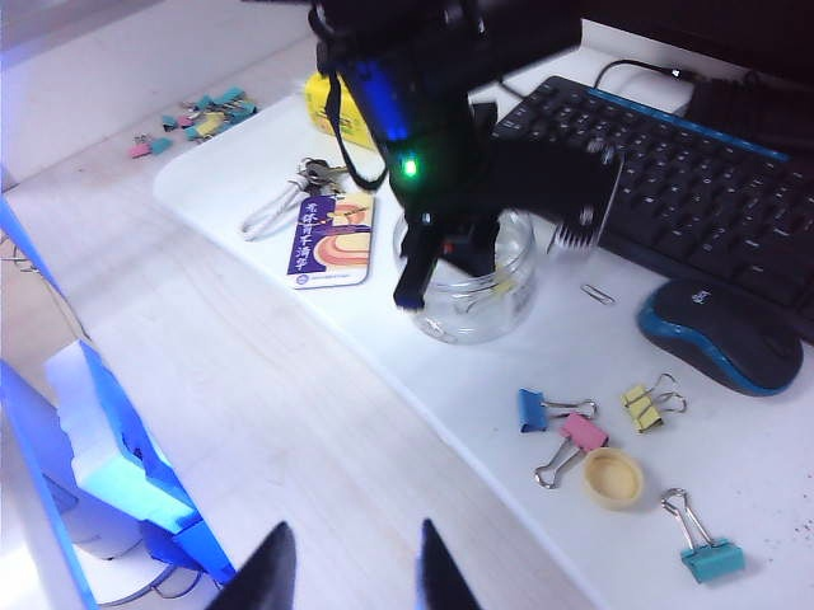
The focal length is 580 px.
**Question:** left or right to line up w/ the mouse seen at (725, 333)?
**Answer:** Right

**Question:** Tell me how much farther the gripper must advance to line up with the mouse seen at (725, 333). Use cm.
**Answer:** ~23cm

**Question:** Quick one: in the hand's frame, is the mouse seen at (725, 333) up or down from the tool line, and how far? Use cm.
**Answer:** Down by 12cm

